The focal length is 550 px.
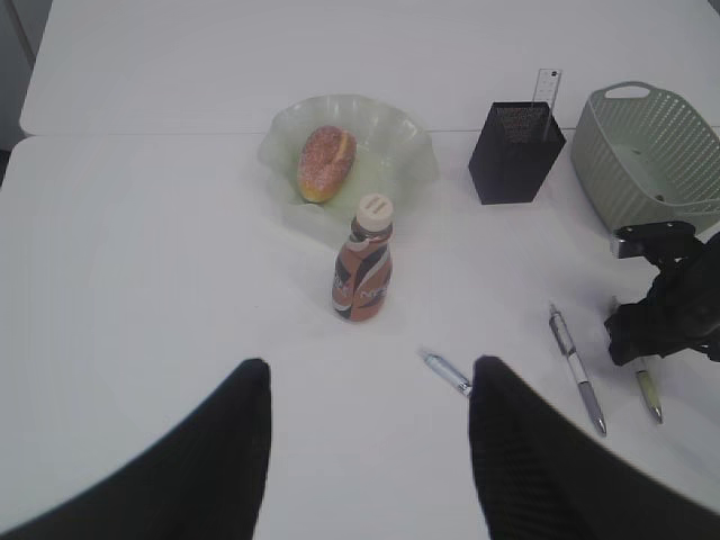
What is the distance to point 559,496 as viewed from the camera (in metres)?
0.072

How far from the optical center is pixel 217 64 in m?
0.821

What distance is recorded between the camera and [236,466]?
9.3 cm

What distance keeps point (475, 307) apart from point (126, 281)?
38.3 cm

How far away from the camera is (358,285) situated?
1.768ft

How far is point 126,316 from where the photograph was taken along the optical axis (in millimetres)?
575

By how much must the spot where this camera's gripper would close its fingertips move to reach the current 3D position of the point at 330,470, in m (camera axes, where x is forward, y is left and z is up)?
(0.387, 0.030, -0.168)

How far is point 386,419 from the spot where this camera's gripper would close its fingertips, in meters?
0.441

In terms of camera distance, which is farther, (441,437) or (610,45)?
(610,45)

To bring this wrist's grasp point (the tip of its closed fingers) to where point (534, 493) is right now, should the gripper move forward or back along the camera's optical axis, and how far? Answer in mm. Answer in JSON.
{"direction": "back", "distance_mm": 39}

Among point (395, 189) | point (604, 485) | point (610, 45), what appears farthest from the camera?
point (610, 45)

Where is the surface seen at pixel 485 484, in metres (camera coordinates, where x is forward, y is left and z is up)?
(0.107, -0.024, -0.045)

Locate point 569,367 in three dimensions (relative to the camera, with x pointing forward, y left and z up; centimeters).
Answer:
(59.4, -22.3, -12.3)

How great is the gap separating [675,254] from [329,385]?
34.1 centimetres

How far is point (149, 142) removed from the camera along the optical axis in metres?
0.718

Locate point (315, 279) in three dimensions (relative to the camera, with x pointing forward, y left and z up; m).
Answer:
(0.625, 0.051, -0.031)

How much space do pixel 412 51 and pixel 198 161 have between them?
40.0 centimetres

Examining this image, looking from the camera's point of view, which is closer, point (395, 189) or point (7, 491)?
point (7, 491)

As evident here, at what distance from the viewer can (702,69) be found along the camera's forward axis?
3.101 feet

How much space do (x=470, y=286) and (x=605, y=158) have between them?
23.6 cm

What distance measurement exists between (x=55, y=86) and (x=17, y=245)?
26.9cm

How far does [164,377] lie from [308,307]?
16.0 centimetres

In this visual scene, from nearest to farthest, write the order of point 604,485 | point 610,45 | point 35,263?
point 604,485
point 35,263
point 610,45

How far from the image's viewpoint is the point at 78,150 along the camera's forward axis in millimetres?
698

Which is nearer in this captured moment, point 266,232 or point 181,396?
point 181,396

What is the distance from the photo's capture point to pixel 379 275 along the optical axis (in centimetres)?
53.2

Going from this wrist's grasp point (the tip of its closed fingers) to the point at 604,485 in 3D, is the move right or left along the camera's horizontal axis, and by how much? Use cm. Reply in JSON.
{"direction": "right", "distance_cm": 2.9}
